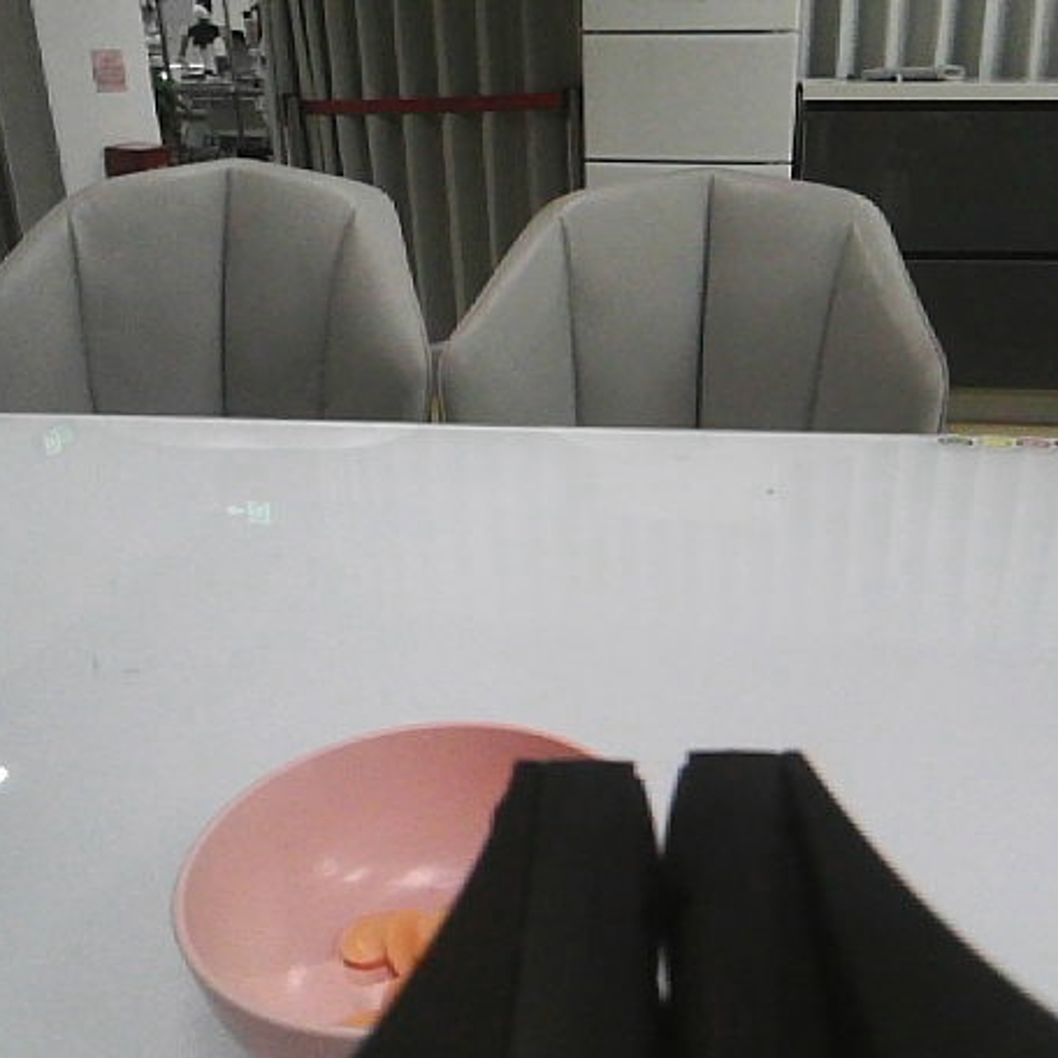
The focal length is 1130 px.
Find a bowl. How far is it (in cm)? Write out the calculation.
Location: (370, 824)
Edge pixels: (262, 779), (423, 908)
Span in pixels = √((423 − 262)² + (908 − 779)²) = 206 px
Actual span ≈ 7.2 cm
Distance = focal length × actual span ÷ span in pixels = 1130 × 7.2 ÷ 206 = 39.5 cm
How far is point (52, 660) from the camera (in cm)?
57.9
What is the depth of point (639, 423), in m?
1.25
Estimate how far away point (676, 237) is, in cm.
125.4
